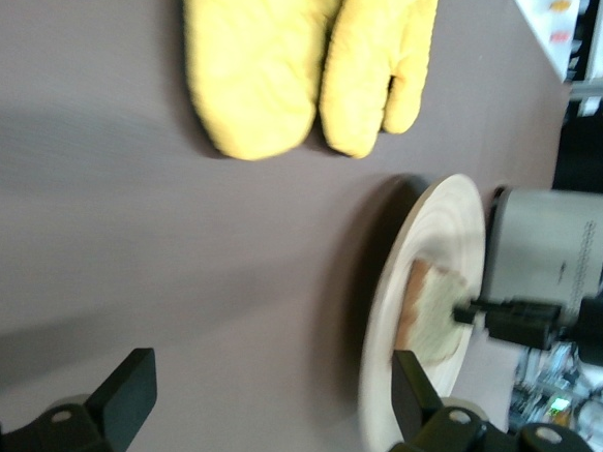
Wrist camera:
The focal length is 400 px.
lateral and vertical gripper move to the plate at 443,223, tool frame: 15.8 centimeters to the right and 3.8 centimeters up
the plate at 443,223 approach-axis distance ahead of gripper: 25.1 centimeters
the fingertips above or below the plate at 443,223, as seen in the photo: below
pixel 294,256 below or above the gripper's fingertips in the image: above
